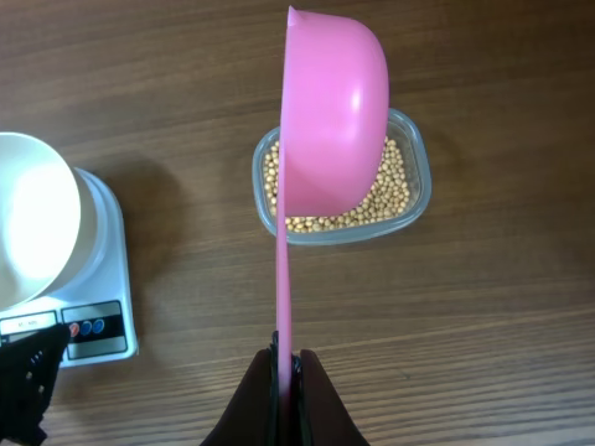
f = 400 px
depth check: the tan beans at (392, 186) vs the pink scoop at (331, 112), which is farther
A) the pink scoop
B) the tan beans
B
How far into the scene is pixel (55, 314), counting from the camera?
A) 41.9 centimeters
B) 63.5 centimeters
A
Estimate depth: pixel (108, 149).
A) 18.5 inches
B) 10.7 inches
A
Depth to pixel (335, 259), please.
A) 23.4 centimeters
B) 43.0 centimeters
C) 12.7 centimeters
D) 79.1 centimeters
B
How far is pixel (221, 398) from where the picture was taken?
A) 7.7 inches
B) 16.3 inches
B
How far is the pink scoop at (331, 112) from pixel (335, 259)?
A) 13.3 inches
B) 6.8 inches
A
